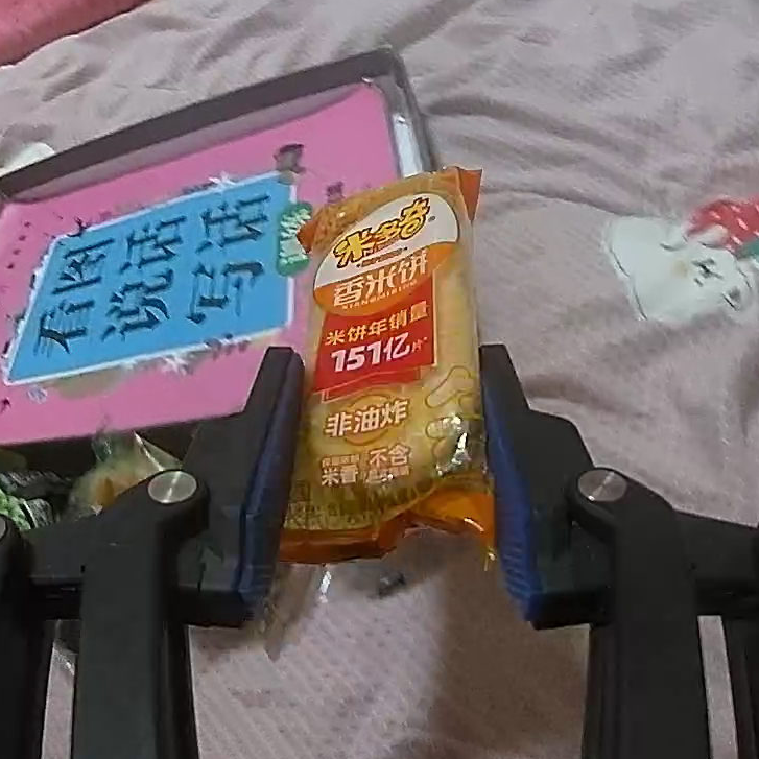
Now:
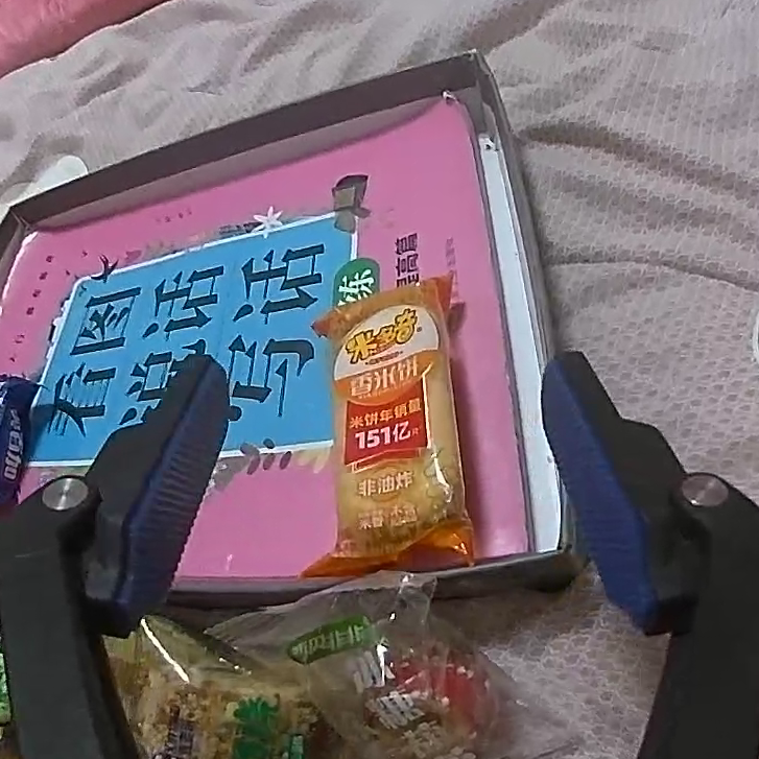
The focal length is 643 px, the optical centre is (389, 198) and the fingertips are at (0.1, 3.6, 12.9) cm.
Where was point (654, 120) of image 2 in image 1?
[529, 93]
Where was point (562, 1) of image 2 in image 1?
[463, 9]
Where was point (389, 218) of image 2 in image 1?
[321, 173]
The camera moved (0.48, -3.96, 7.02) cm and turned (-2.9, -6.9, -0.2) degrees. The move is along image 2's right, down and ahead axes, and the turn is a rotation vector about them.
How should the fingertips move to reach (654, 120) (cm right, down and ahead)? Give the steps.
Match in image 1: (529, 93)
Lens distortion: large, but it mostly cancels out here
With the camera's turn undone = (529, 93) rotated by (2.9, 6.9, 0.2) degrees = (615, 56)
Shift in y = 56 - 120 = -64 px
Pixels from centre = 56 - 198 = -142 px
Depth = (focal length × move down - pixels from centre × move ahead) / shift = (643 × (-3.96) - (-142) × 7.02) / (-64) = (-2546.28 - (-996.84)) / (-64) = -1549.44 / (-64) = 24.2 cm
Right of the camera ≈ 10.6 cm
Down from the camera ≈ -3.2 cm
From the fingertips = (right, down, depth) - fingertips = (10.6, -3.2, 24.2) - (0.1, 3.6, 12.9) = (10.5, -6.8, 11.3) cm
Is that point where the fingertips would close? no
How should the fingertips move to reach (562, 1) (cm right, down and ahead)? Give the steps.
Match in image 1: (463, 9)
Lens distortion: too large to triangulate
Estimated depth ≈ 32.7 cm
Right of the camera ≈ 9.3 cm
Down from the camera ≈ -10.7 cm
From the fingertips = (right, down, depth) - fingertips = (9.3, -10.7, 32.7) - (0.1, 3.6, 12.9) = (9.2, -14.3, 19.8) cm
Is that point where the fingertips would close? no
